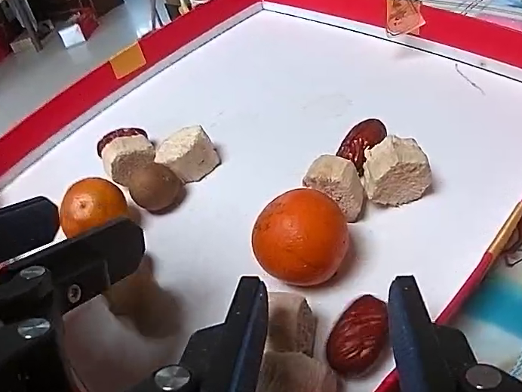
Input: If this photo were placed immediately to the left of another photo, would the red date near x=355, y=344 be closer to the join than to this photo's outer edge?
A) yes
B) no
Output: A
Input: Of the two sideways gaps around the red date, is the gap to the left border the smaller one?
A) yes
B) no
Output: B
